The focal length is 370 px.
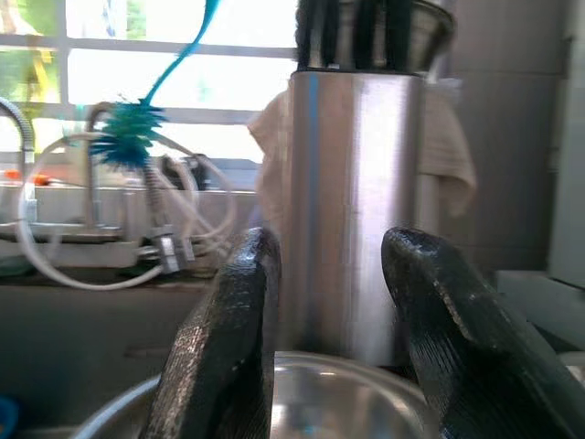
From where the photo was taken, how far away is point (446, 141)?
1.517ft

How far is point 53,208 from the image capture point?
0.575m

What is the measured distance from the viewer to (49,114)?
1.928ft

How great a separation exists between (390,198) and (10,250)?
571 millimetres

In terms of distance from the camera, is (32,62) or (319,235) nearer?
(319,235)

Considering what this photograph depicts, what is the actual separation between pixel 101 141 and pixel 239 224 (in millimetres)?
234

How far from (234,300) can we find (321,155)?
0.246 meters

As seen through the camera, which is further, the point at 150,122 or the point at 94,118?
the point at 94,118

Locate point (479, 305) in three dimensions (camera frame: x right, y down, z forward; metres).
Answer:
(0.032, 0.015, 0.061)

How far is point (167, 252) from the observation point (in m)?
0.411

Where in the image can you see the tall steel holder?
[352,201]

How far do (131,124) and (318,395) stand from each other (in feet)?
1.125

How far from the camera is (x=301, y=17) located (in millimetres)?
335

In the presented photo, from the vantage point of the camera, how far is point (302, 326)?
0.308 m

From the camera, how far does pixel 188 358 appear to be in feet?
0.186

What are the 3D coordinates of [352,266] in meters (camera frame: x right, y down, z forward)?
(0.051, 0.044, 0.305)

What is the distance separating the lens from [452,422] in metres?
0.065

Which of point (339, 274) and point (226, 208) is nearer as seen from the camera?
point (339, 274)
